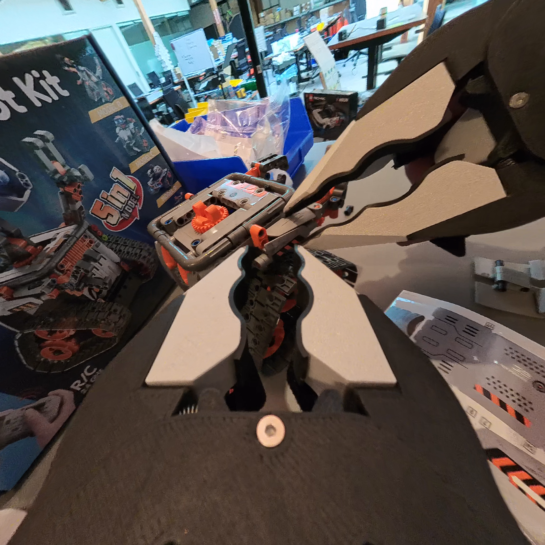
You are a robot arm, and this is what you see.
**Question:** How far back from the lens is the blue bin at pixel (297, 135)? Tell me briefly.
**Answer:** 417 mm, roughly.

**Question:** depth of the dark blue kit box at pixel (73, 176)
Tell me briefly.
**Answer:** Close to 196 mm.

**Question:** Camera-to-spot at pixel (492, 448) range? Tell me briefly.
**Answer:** About 126 mm.

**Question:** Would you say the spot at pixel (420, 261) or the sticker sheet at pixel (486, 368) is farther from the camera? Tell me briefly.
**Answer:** I'd go with the spot at pixel (420, 261).

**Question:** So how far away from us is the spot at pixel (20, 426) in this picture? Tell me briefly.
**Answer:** That's 182 mm.

